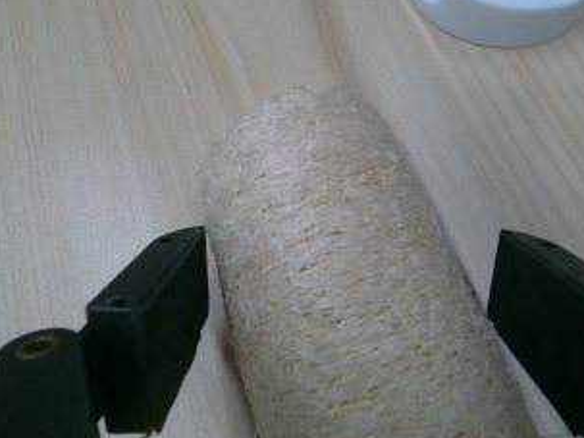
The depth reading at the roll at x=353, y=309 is 6.5 centimetres.
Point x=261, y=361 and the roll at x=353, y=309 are 1.9 centimetres apart.
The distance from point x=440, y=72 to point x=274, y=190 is 9.1 centimetres.
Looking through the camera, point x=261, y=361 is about 7.2 centimetres away.
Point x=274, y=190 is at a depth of 7.5 centimetres.
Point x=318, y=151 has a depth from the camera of 7.6 centimetres.
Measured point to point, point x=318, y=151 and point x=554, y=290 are 4.8 centimetres apart.
